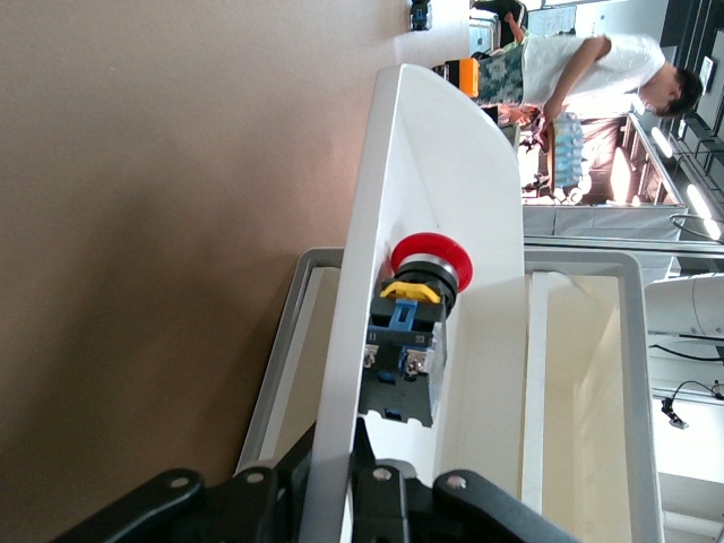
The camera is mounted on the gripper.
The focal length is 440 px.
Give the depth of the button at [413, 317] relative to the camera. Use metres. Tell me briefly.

In this image, the depth of the button at [413, 317] is roughly 0.181 metres.

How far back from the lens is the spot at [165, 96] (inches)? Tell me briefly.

The camera is separated from the spot at [165, 96] by 10.2 inches.

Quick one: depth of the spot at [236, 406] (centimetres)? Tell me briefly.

In this image, the depth of the spot at [236, 406] is roughly 34.3 centimetres.

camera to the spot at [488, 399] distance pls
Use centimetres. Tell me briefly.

The spot at [488, 399] appears at a camera distance of 32.1 centimetres.

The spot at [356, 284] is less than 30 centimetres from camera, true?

Yes

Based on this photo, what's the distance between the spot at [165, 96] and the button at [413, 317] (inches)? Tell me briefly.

Straight-line distance, the spot at [165, 96] to the button at [413, 317]: 7.9 inches.

